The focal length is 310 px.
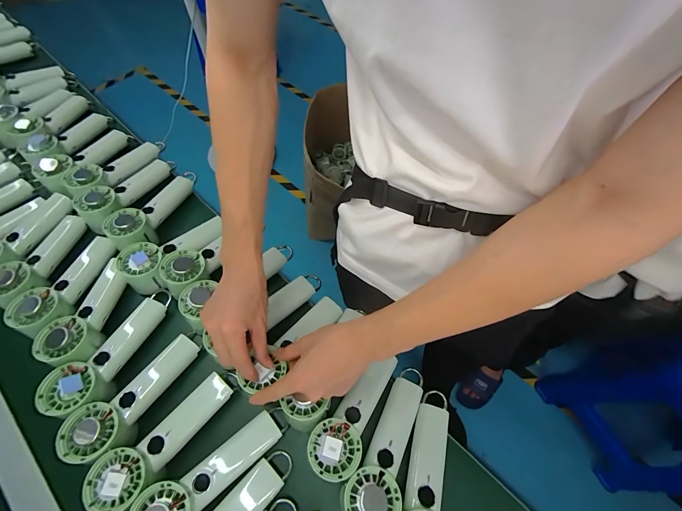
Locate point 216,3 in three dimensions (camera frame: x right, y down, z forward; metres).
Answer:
(-0.112, -0.228, 0.282)

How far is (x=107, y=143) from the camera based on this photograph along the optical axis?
648mm

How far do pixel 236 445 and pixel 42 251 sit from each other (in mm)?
450

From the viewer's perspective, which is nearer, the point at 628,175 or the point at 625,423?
the point at 628,175

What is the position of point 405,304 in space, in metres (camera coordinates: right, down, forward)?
(0.064, 0.049, 0.312)

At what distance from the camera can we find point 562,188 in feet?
0.80

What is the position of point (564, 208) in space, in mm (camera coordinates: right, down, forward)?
(165, -34, 233)

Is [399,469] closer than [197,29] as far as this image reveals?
Yes

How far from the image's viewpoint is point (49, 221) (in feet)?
1.78

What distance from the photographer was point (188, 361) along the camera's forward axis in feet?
1.49

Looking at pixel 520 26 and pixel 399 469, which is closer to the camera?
pixel 520 26

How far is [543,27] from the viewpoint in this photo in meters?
0.16

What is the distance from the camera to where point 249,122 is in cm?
35.3

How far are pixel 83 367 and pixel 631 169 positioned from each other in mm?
602

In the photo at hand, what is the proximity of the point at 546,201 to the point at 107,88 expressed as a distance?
2.69 m

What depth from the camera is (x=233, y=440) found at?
399mm

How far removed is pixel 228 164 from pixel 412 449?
0.41 m

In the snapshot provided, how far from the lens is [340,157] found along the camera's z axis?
56.94 inches

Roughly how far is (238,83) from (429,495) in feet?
1.68

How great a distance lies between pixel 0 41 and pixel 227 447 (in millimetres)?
1186

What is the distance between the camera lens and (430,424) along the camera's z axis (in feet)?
1.36

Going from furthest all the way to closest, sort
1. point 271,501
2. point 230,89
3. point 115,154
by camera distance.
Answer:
point 115,154, point 271,501, point 230,89

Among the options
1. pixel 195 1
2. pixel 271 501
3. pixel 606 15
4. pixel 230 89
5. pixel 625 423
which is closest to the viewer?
pixel 606 15
